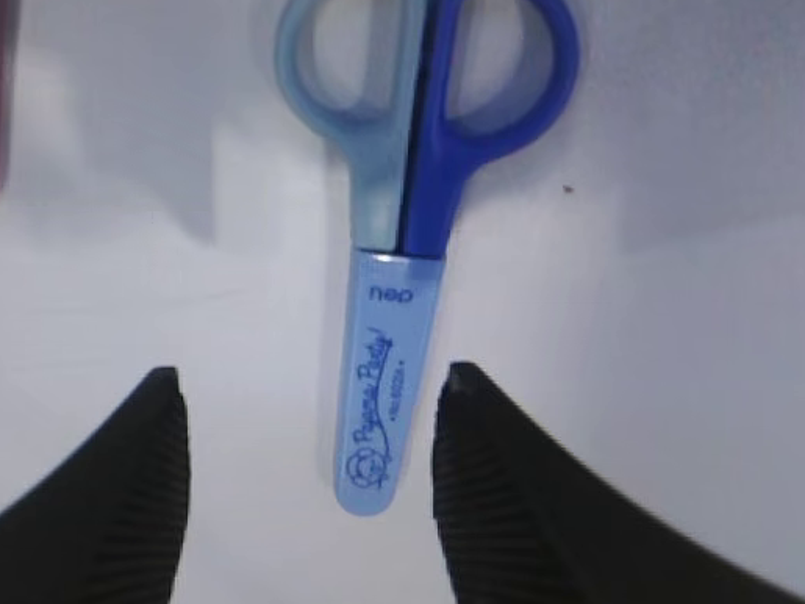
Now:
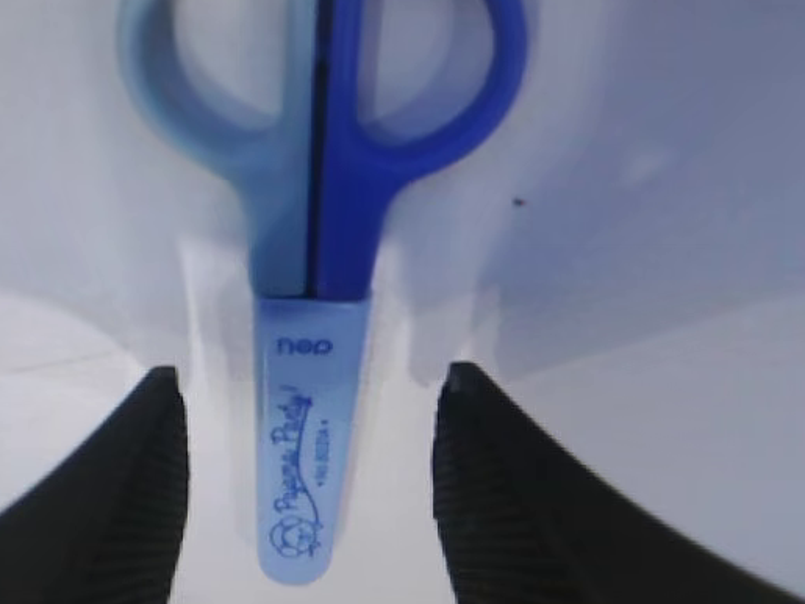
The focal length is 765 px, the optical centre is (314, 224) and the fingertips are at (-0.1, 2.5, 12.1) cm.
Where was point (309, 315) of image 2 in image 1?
[396, 268]
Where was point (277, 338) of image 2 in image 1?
[370, 286]
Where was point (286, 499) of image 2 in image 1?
[364, 431]
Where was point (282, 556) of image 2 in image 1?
[354, 485]
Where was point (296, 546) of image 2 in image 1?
[367, 477]
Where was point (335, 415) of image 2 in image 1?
[410, 357]
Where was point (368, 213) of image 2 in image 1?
[447, 189]
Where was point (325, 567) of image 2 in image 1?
[389, 501]
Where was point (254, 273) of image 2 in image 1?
[355, 230]
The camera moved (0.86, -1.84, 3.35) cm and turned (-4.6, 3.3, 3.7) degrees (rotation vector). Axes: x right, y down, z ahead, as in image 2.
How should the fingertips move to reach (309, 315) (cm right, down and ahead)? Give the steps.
Match in image 1: (396, 268)
Lens distortion: small
Corrected for the turn = (396, 268) rotated by (4.6, -3.3, -3.7) degrees = (352, 203)
Shift in y = 203 - 315 = -112 px
Pixels from centre = 203 - 224 = -21 px
Depth = (focal length × move down - pixels from centre × move ahead) / shift = (765 × (-1.84) - (-21) × 3.35) / (-112) = (-1407.6 - (-70.35)) / (-112) = -1337.25 / (-112) = 11.9 cm
Right of the camera = (x - centre x) × depth / focal length = (309 - 314) × 11.9 / 765 = -0.1 cm
Down from the camera = (y - centre y) × depth / focal length = (315 - 224) × 11.9 / 765 = 1.4 cm
From the fingertips = (right, down, depth) - fingertips = (-0.1, 1.4, 11.9) - (-0.1, 2.5, 12.1) = (0.0, -1.1, -0.2) cm
Is that point where the fingertips would close? maybe
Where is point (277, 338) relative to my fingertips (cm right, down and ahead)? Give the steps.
Match in image 1: (370, 286)
Lens distortion: small
Corrected for the turn = (370, 286) rotated by (4.6, -3.3, -3.7) degrees = (328, 222)
Shift in y = 222 - 338 = -116 px
Pixels from centre = 222 - 224 = -2 px
Depth = (focal length × move down - pixels from centre × move ahead) / shift = (765 × (-1.84) - (-2) × 3.35) / (-116) = (-1407.6 - (-6.7)) / (-116) = -1400.9 / (-116) = 12.1 cm
Right of the camera = (x - centre x) × depth / focal length = (277 - 314) × 12.1 / 765 = -0.6 cm
Down from the camera = (y - centre y) × depth / focal length = (338 - 224) × 12.1 / 765 = 1.8 cm
From the fingertips = (right, down, depth) - fingertips = (-0.6, 1.8, 12.1) - (-0.1, 2.5, 12.1) = (-0.5, -0.7, 0.0) cm
Is that point where the fingertips would close? yes
